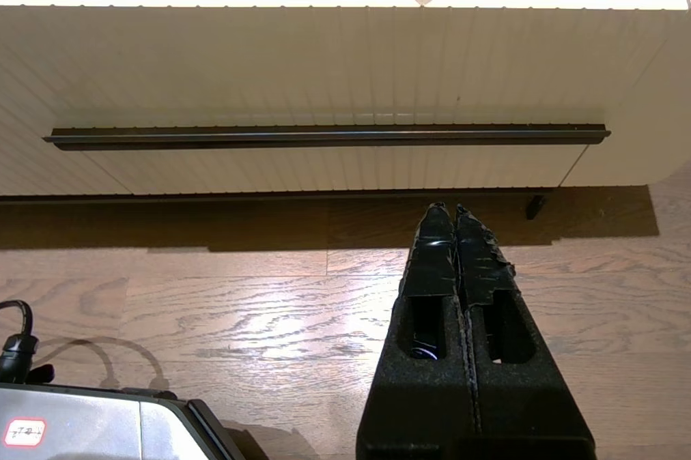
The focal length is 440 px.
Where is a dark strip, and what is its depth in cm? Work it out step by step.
Pixel: (326, 136)
Endpoints: (44, 140), (610, 133)
Size in pixels = √((610 - 44)² + (140 - 133)²) = 566 px
Actual size ≈ 59.2 cm
Depth = focal length · actual size / size in pixels = 440 · 59.2 / 566 = 46.0 cm
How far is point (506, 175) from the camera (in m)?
0.596
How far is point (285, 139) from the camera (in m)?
0.468
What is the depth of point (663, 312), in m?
0.695
